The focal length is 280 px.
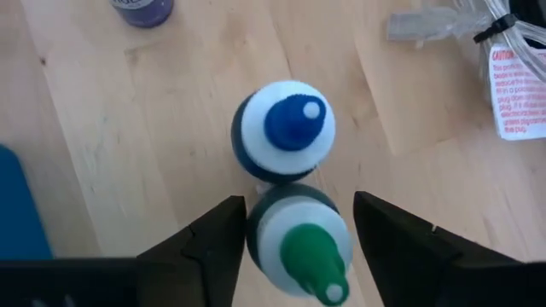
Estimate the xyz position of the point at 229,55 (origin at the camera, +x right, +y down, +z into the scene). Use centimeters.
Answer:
(-2.8, -6.2, 17.4)

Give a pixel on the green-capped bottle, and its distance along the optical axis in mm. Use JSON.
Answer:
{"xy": [298, 243], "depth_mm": 76}

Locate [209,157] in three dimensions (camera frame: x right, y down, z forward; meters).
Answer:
(-0.039, 0.002, 0.169)

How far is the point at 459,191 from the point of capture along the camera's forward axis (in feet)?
0.60

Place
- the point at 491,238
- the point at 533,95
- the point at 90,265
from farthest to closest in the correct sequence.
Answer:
1. the point at 491,238
2. the point at 533,95
3. the point at 90,265

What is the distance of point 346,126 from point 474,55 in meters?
0.10

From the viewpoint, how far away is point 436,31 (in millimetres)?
169

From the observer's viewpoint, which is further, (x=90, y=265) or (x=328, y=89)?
(x=328, y=89)

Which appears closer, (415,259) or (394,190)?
(415,259)

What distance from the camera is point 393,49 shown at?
184mm

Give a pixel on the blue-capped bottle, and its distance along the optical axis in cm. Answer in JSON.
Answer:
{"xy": [283, 130], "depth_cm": 7.2}

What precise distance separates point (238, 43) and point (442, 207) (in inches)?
6.71

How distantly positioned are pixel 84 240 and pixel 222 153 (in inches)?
3.73

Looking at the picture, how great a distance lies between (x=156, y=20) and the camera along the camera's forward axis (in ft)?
0.54

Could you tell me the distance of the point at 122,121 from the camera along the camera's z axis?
0.544ft

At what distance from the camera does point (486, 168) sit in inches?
7.30

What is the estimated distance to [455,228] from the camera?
181mm

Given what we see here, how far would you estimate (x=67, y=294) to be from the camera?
0.04 m

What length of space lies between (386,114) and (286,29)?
0.280 feet
